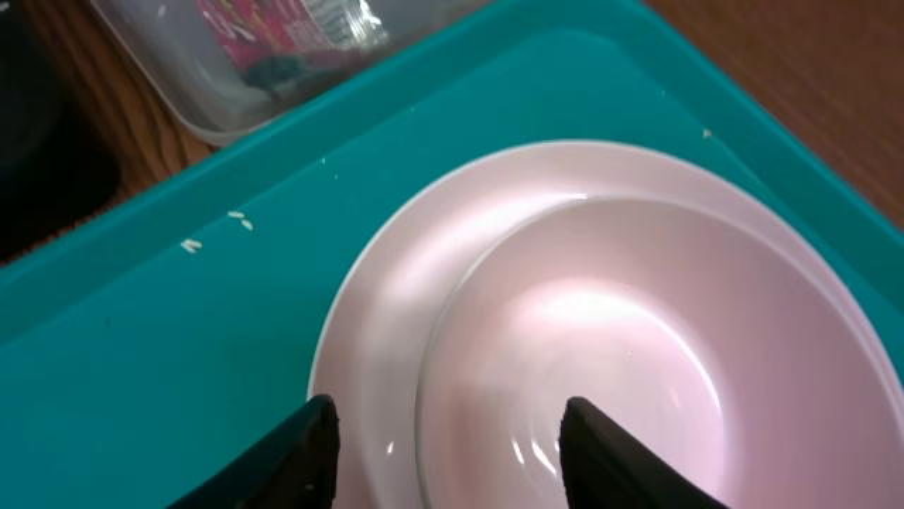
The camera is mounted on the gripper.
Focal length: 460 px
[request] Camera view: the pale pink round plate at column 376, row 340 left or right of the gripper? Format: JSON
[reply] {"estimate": "left"}
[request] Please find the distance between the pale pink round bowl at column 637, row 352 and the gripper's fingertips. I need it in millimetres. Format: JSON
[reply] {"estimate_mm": 96}
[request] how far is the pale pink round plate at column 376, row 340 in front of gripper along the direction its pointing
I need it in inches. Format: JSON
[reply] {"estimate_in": 1.9}
